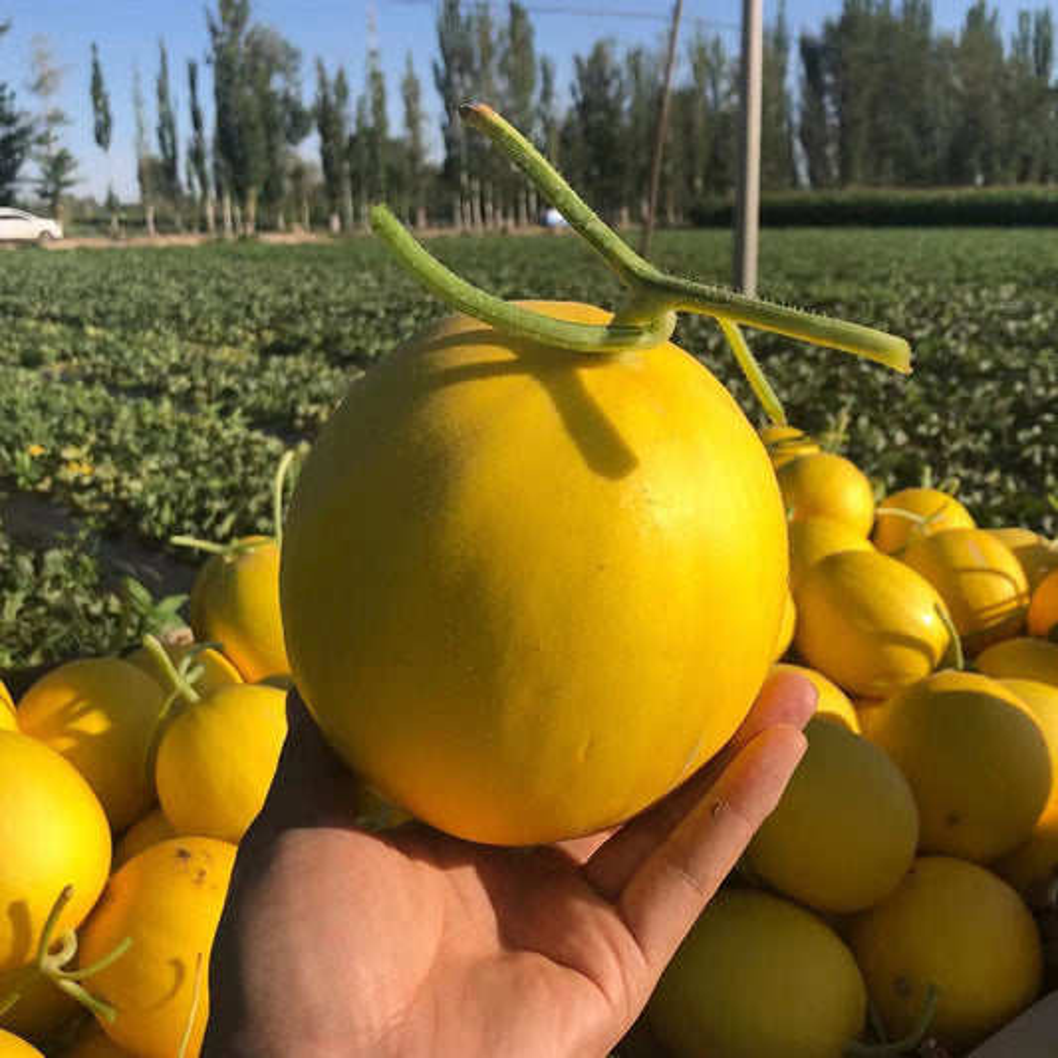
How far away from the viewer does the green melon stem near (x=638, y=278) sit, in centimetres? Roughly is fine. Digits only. 45
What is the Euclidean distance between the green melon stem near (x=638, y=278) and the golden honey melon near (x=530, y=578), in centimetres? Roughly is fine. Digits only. 9
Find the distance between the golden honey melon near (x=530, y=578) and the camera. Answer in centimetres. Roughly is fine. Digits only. 44
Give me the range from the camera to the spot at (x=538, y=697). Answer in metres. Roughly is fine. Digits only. 0.44
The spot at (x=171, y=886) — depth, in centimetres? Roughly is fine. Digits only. 59
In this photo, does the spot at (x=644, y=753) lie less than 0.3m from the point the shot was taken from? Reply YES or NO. NO.
